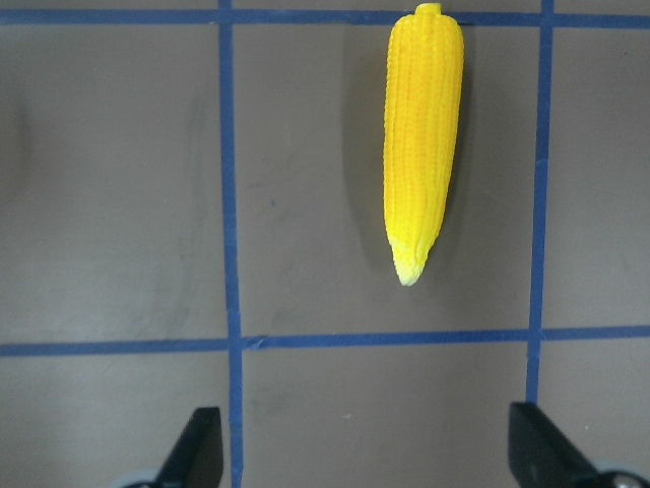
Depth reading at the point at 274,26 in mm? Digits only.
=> 335
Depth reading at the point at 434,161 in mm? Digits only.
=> 310
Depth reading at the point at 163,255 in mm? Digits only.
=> 350
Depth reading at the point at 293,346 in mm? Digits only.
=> 365
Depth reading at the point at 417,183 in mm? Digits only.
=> 311
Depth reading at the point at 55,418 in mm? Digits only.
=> 361
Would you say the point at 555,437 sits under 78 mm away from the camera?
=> no
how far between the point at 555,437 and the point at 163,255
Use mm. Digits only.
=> 294
